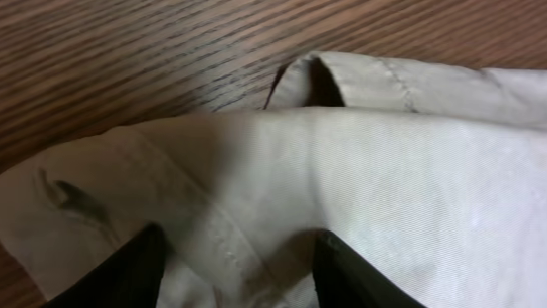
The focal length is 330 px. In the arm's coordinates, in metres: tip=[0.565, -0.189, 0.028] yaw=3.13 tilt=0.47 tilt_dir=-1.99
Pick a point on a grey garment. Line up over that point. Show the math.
Grey garment: pixel (428, 185)
Where the gripper would land: (236, 240)
Error right in the image ~ 0.065 m
Error up in the image ~ 0.015 m
Image right, in the arm's axes = (cos(yaw), sin(yaw)) = (cos(3.13), sin(3.13)) = (-1.000, 0.012)
Image up, in the arm's axes = (-sin(yaw), cos(yaw)) = (-0.012, -1.000)
Move = error right * image right + error up * image up = 0.065 * (-1.000, 0.012) + 0.015 * (-0.012, -1.000) = (-0.065, -0.014) m
Goal = tip + move = (0.565, -0.189) + (-0.065, -0.014) = (0.500, -0.203) m
Distance to move = sqrt((-0.065)**2 + (-0.014)**2) = 0.066 m
Lined up already (within 0.02 m)? 0.066 >= 0.02, so no
